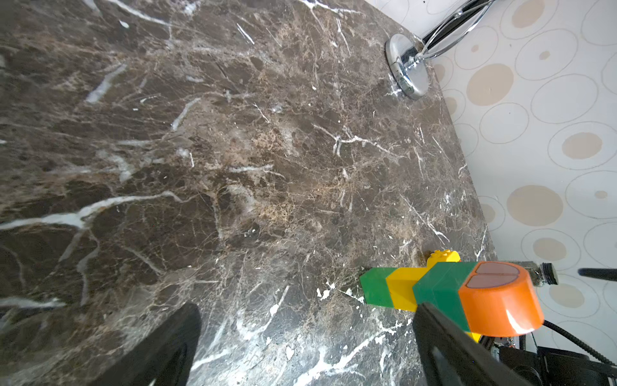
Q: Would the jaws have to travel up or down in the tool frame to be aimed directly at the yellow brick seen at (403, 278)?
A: Down.
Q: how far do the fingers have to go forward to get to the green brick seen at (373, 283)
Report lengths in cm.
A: 11.8 centimetres.
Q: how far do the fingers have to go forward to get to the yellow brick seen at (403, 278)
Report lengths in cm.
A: 10.0 centimetres.
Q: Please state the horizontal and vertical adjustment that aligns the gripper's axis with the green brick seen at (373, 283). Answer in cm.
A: Right 8.0 centimetres and down 11.4 centimetres.
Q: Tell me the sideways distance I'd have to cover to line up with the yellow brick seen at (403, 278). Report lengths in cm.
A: Right 10.2 centimetres.
